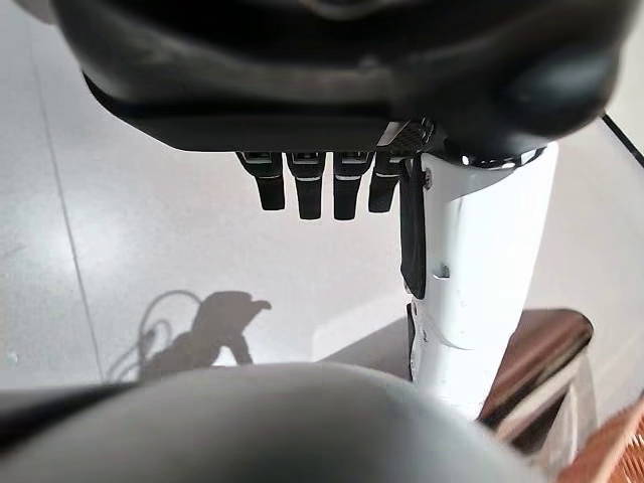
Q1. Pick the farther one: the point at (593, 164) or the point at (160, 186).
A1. The point at (593, 164).

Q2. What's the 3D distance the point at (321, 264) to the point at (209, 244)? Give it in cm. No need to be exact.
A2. About 25 cm.

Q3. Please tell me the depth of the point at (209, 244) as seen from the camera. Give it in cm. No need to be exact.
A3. About 69 cm.

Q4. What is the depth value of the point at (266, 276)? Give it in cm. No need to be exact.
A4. About 70 cm.

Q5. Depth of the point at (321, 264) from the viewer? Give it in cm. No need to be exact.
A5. About 75 cm.

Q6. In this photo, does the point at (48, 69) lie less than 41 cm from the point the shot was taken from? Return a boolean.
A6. False

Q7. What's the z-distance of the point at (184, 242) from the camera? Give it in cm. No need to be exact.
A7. About 68 cm.

